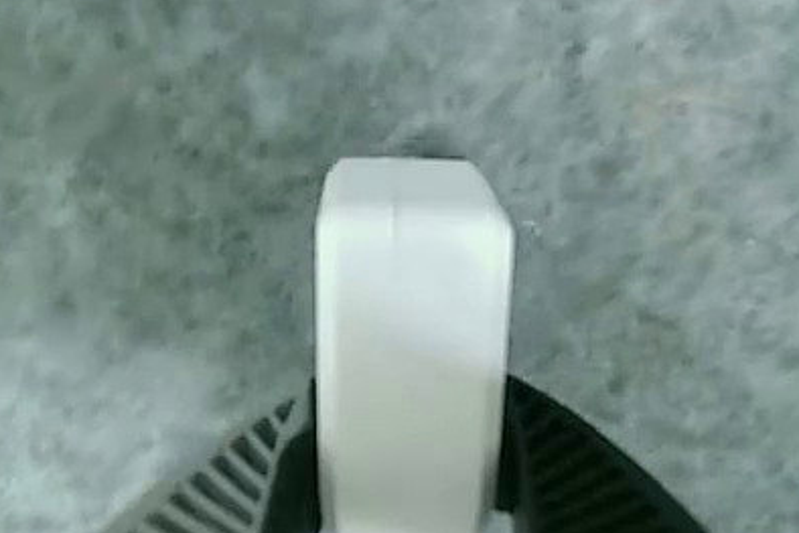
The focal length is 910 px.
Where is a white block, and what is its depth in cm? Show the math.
Pixel: (416, 337)
Edge pixels: (317, 384), (501, 384)
Size in pixels = 501 - 317 = 184 px
Physical size ≈ 2.2 cm
Distance from the camera = focal length · physical size / size in pixels = 910 · 2.2 / 184 = 10.9 cm
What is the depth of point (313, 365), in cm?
14.0
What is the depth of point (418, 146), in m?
0.127
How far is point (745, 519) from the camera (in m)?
0.151
